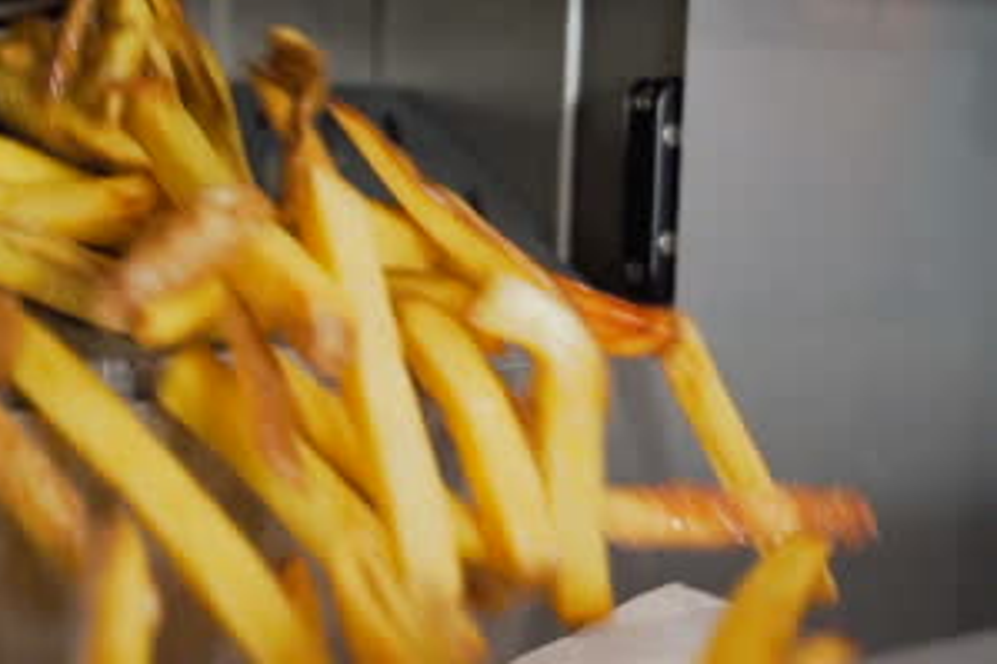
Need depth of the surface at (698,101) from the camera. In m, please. 0.58
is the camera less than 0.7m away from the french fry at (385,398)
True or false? True
